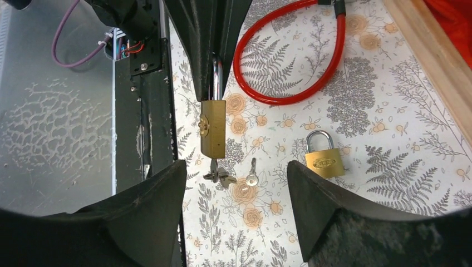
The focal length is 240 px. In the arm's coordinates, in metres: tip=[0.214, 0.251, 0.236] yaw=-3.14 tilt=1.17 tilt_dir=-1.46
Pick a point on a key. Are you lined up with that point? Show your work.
Key: pixel (251, 178)
Going straight down, the gripper lands at: (236, 165)
Offset right in the picture ≈ -0.041 m (measured in the arm's xy plane; from this camera angle, the point appears right of the landing spot)
Offset up in the picture ≈ 0.017 m (measured in the arm's xy plane; from this camera angle, the point appears below the landing spot)
Picture right, in the arm's axes = (cos(yaw), sin(yaw)) = (cos(-3.14), sin(-3.14)) = (-1.000, -0.002)
Picture up, in the arm's axes = (-sin(yaw), cos(yaw)) = (0.002, -1.000)
Move = offset right * picture right + offset up * picture up = -0.041 * (-1.000, -0.002) + 0.017 * (0.002, -1.000) = (0.041, -0.017) m
Target = tip + move = (0.214, 0.251) + (0.041, -0.017) = (0.255, 0.234) m
Distance to move = sqrt(0.041^2 + (-0.017)^2) = 0.044 m
Lined up (within 0.02 m)? 0.044 >= 0.02, so no
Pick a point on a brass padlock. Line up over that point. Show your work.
Brass padlock: pixel (323, 161)
Going straight down, the gripper lands at: (236, 165)
Offset right in the picture ≈ 0.068 m
Offset up in the picture ≈ 0.036 m
Picture right, in the arm's axes = (cos(yaw), sin(yaw)) = (cos(-3.14), sin(-3.14)) = (-1.000, -0.002)
Picture up, in the arm's axes = (-sin(yaw), cos(yaw)) = (0.002, -1.000)
Move = offset right * picture right + offset up * picture up = 0.068 * (-1.000, -0.002) + 0.036 * (0.002, -1.000) = (-0.068, -0.036) m
Target = tip + move = (0.214, 0.251) + (-0.068, -0.036) = (0.146, 0.215) m
Distance to move = sqrt((-0.068)^2 + (-0.036)^2) = 0.077 m
Lined up to begin with (within 0.02 m)? 0.077 >= 0.02, so no
